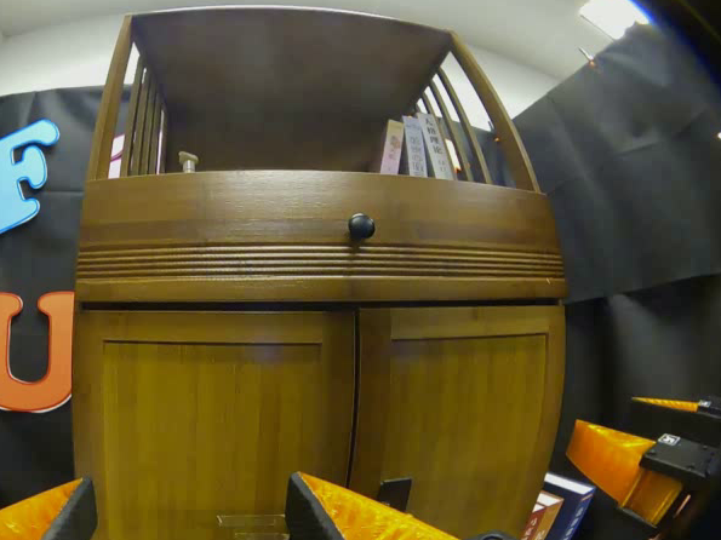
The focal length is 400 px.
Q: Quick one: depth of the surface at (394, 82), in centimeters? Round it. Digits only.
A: 75
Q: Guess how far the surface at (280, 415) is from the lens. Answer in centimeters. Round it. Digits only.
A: 33
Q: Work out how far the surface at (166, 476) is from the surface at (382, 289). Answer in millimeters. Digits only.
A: 289
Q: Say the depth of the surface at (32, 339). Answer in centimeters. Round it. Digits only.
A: 59
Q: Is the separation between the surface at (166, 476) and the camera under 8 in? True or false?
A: false
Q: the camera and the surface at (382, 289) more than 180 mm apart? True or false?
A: true
